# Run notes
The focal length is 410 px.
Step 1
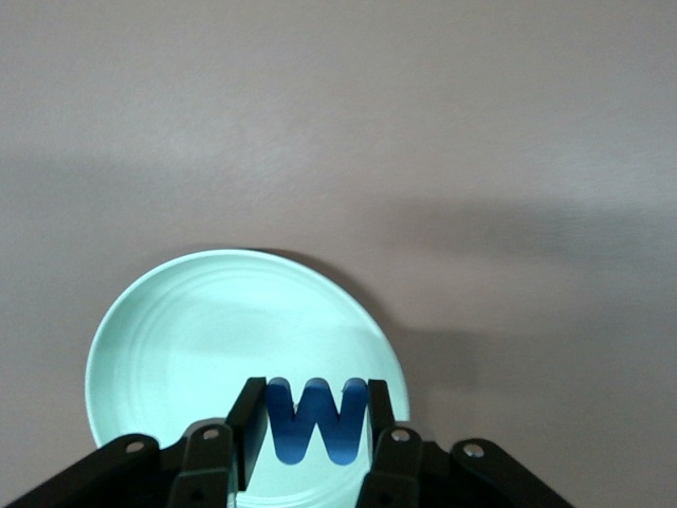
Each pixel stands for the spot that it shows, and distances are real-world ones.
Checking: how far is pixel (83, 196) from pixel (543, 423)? Straight line: 325 millimeters.
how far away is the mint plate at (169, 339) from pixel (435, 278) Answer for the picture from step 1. Around 174 millimeters, point to point.
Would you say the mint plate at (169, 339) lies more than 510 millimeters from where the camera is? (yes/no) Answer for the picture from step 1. No
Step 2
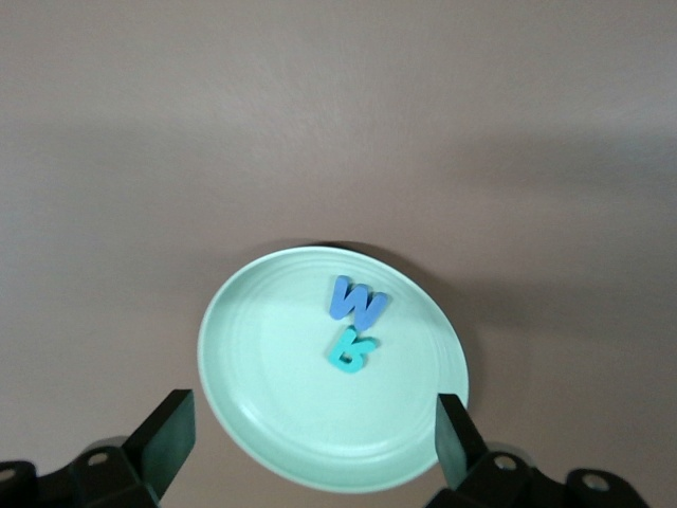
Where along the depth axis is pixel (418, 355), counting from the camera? About 295 millimeters from the camera.
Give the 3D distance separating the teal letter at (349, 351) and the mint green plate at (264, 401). roughly 91 millimeters
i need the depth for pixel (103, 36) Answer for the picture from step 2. That's 286 millimeters.
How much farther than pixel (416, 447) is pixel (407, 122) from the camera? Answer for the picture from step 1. Close to 121 millimeters.
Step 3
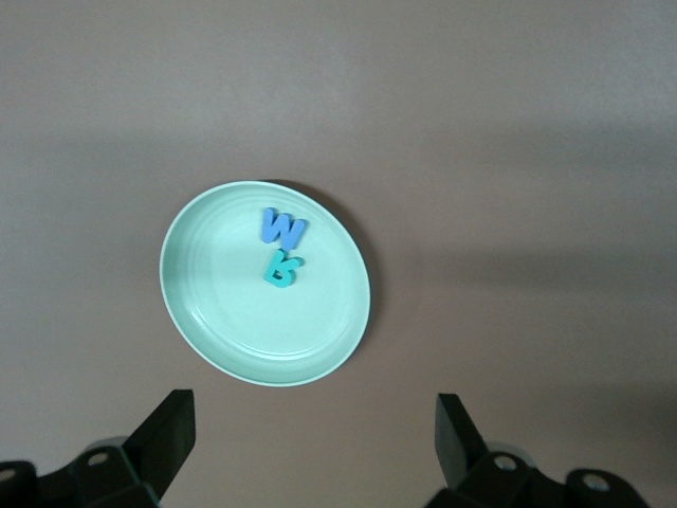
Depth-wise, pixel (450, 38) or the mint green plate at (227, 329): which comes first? Pixel (450, 38) is closest.
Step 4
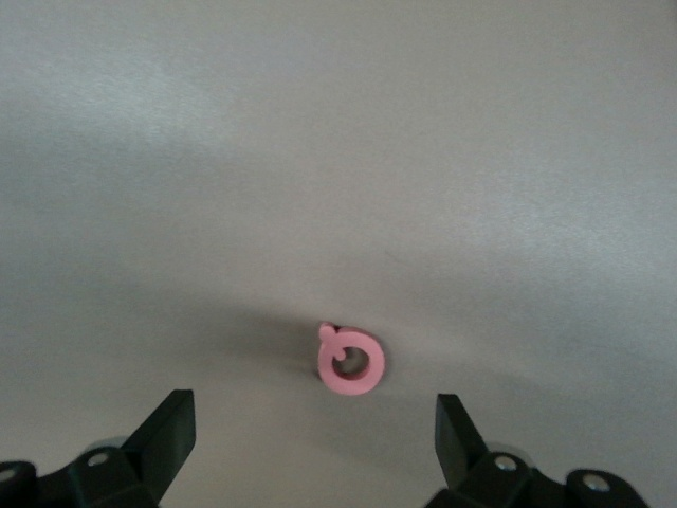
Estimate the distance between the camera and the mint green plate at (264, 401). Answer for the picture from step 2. Somewhere near 335 millimeters.
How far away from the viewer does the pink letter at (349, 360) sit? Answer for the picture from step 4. 202 millimeters or so.
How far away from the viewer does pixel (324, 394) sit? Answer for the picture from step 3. Pixel (324, 394) sits about 423 millimeters away.
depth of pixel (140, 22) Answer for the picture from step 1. It's roughly 238 millimeters from the lens.
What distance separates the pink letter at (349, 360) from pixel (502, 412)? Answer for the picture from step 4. Roughly 84 millimeters.
